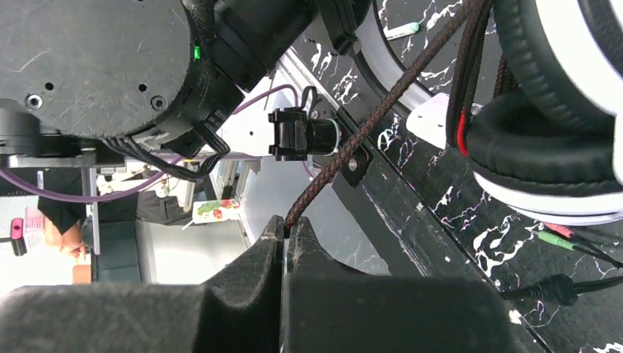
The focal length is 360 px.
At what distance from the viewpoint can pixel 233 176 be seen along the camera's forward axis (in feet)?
3.681

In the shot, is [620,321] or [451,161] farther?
[451,161]

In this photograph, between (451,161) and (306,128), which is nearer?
(451,161)

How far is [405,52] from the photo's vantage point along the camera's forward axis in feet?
1.610

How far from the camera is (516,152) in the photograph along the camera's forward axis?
0.164 metres

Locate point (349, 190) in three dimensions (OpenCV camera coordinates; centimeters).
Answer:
(6.5, 2.5, 60.9)

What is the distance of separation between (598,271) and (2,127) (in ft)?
1.405

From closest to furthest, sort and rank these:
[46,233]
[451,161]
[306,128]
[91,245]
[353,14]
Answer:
1. [353,14]
2. [451,161]
3. [306,128]
4. [91,245]
5. [46,233]

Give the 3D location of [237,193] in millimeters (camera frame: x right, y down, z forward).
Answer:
(-231, 53, 1114)

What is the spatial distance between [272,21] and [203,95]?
5.2 cm

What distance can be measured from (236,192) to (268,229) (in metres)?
1.027

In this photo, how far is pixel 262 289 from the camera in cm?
6.8

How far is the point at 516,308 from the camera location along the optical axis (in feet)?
1.206

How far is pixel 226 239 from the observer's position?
2853 millimetres

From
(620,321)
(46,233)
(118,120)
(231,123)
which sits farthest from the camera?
(46,233)

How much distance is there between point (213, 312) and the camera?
0.037 m

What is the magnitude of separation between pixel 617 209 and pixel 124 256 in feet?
8.760

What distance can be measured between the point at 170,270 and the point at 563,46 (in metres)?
2.660

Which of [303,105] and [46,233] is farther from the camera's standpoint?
[46,233]

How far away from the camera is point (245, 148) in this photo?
0.518 meters

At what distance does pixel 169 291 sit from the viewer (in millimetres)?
33

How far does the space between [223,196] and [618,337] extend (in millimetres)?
1017

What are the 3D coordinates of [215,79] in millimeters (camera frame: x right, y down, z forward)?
(-49, -49, 180)
